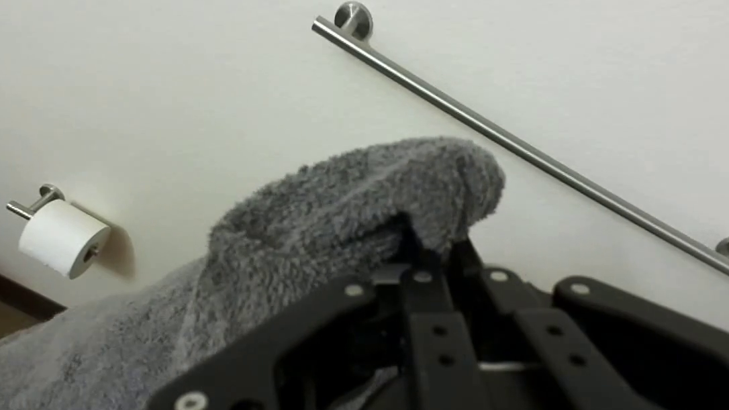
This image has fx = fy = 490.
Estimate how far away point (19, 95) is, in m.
0.852
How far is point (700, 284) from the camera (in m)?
0.716
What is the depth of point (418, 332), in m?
0.098
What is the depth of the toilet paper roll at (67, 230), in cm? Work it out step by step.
Actual span ≈ 11.5 cm
Edge pixels: (47, 266), (79, 210)
Apparent span = √((79 - 47)² + (266 - 210)²) = 64 px
Depth = focal length · actual span / apparent span = 490 · 11.5 / 64 = 88.0 cm
